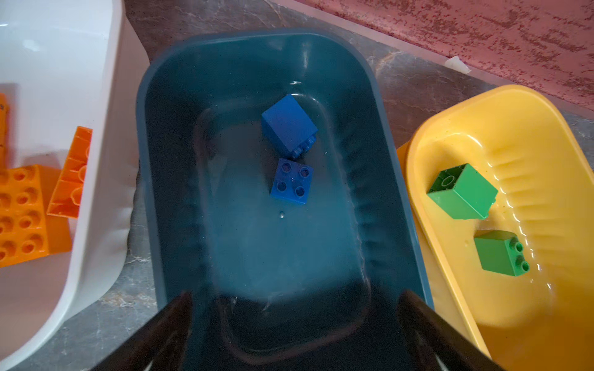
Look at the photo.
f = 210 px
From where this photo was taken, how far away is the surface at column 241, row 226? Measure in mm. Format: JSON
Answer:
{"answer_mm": 187}
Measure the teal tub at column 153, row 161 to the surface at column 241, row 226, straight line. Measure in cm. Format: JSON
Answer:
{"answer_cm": 8.5}
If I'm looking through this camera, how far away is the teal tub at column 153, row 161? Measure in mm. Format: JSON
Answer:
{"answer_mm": 129}
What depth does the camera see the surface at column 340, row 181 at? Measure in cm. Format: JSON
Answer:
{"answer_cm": 20.6}
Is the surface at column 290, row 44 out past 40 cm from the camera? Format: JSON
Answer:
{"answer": false}
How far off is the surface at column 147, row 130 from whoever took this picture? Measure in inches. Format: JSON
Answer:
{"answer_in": 5.0}
